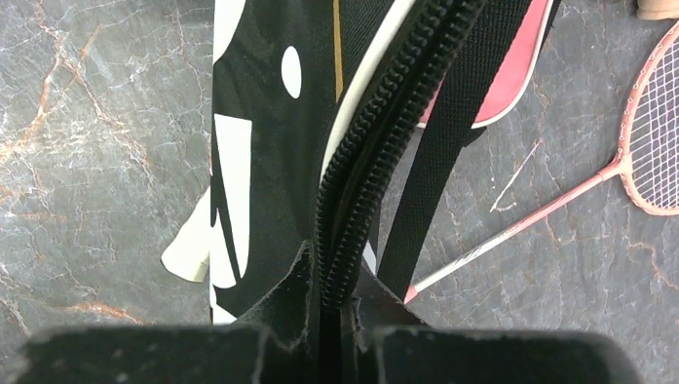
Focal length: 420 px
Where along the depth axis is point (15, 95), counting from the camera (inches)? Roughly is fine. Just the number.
9
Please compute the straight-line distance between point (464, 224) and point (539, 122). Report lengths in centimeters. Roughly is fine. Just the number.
10
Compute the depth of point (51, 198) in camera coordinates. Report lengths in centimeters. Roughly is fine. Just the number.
24
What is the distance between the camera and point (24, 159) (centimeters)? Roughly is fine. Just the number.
23
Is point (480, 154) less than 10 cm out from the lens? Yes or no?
no
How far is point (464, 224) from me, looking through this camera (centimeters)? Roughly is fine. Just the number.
34
